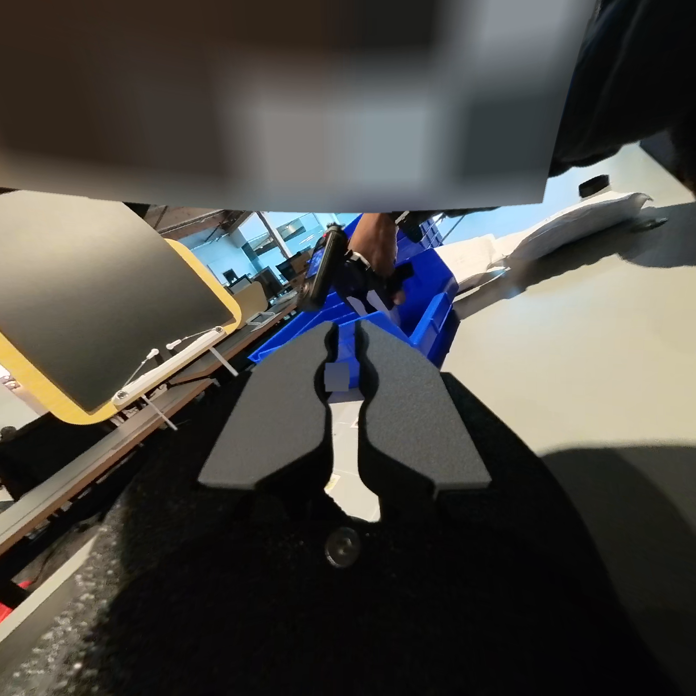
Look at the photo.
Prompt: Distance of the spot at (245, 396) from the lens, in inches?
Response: 3.3 inches.

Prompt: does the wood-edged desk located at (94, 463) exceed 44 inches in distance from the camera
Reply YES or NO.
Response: YES.

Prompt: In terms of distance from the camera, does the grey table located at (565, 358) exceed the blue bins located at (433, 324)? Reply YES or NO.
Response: NO.

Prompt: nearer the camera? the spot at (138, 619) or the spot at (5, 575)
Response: The spot at (138, 619).

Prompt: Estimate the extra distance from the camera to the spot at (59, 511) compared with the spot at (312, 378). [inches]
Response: 54.5 inches.

